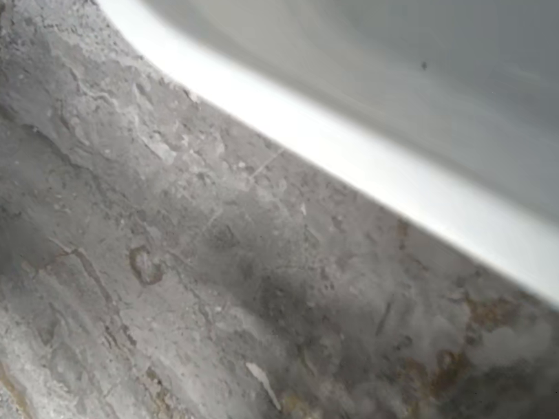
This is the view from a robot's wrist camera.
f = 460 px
distant one of the spot at pixel x=124, y=274, the spot at pixel x=414, y=40 ... the spot at pixel x=124, y=274
range to the spot at pixel x=504, y=123 ... 0.101 m
range to the spot at pixel x=425, y=276 ... 0.110 m
straight-line distance the spot at pixel x=414, y=40 to the spot at pixel x=504, y=123 ... 0.026 m
closer one (the spot at pixel x=387, y=397, the spot at pixel x=188, y=301) ... the spot at pixel x=387, y=397
3D distance between the spot at pixel x=425, y=276 and the spot at pixel x=387, y=397 ... 0.030 m
line length the spot at pixel x=124, y=274 to the spot at pixel x=188, y=301 ... 0.027 m
camera depth of the spot at pixel x=343, y=395 ... 0.121 m
